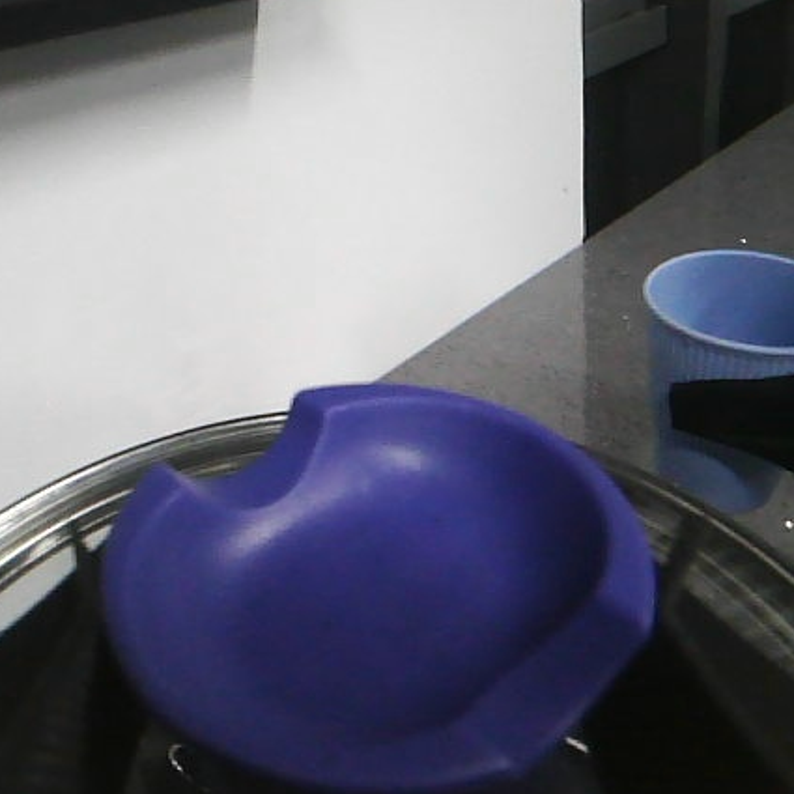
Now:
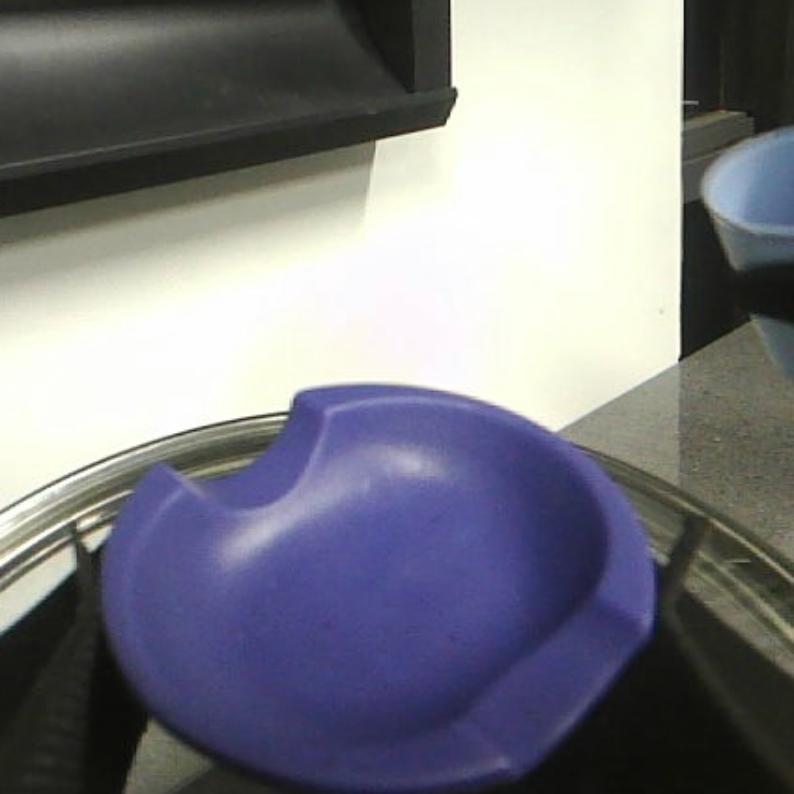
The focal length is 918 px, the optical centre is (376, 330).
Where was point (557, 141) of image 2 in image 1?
[457, 4]
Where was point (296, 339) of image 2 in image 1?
[182, 231]
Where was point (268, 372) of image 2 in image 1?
[153, 269]
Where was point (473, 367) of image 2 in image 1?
[378, 255]
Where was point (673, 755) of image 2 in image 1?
on the gripper
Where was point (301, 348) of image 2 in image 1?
[189, 241]
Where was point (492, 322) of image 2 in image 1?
[395, 206]
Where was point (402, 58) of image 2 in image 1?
out of view
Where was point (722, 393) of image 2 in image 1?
[627, 270]
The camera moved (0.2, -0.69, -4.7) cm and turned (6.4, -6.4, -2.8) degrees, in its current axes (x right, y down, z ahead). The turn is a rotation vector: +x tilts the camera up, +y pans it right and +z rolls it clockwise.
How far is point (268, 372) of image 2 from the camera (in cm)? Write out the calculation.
In image 1: (153, 269)
Lens distortion: small
Corrected for the turn = (153, 269) rotated by (-6.4, 6.4, 2.8) degrees = (260, 364)
Disparity in x = 260 − 268 = -8 px, too small to triangulate
Depth ≈ 59.6 cm
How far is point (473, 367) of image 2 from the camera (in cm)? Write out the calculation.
In image 1: (378, 255)
Lens distortion: small
Corrected for the turn = (378, 255) rotated by (-6.4, 6.4, 2.8) degrees = (482, 360)
Disparity in x = 482 − 473 = 9 px, too small to triangulate
Depth ≈ 73.4 cm
